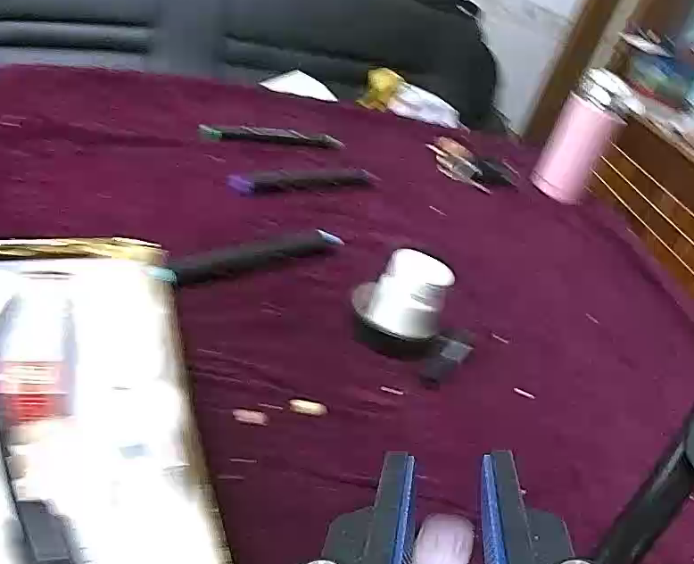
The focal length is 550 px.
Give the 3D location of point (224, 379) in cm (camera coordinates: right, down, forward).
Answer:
(-6.9, 5.3, 29.8)

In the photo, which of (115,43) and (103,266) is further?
(115,43)

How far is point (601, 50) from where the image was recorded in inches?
60.87

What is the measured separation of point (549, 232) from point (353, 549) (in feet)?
1.85

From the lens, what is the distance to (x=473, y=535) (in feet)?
0.82

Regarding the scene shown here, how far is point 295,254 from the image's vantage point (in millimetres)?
401

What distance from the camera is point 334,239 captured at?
42.2 cm

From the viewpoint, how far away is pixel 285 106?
0.67 metres

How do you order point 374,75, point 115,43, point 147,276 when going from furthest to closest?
1. point 374,75
2. point 115,43
3. point 147,276

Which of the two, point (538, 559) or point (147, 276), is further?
point (147, 276)

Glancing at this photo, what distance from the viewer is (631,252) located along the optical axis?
2.012 feet

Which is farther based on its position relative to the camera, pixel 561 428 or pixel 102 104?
pixel 102 104

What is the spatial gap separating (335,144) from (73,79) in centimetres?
34.2

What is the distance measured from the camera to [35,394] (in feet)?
0.72

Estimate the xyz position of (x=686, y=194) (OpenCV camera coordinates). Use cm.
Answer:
(76.2, -21.9, 106.8)

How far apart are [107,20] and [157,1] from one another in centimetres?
14.1

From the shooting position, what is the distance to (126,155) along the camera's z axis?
1.544 ft

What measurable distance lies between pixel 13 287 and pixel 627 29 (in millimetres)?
1578

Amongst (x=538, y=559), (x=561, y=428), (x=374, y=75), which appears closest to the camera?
(x=538, y=559)

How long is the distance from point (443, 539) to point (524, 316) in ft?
0.77

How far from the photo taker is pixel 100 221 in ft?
1.26

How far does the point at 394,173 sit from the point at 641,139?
0.97 metres

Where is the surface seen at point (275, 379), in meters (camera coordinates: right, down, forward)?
(-0.042, 0.055, 0.308)
